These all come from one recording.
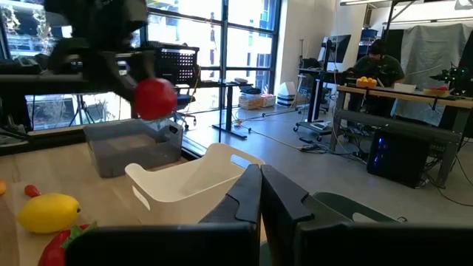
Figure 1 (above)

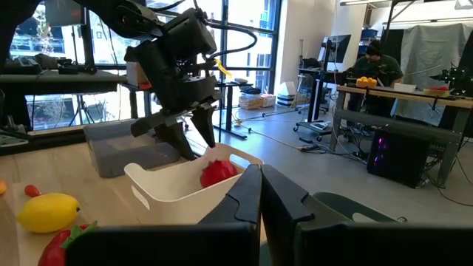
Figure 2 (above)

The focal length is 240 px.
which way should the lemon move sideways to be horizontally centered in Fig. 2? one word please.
Right
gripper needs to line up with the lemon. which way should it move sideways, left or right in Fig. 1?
Left
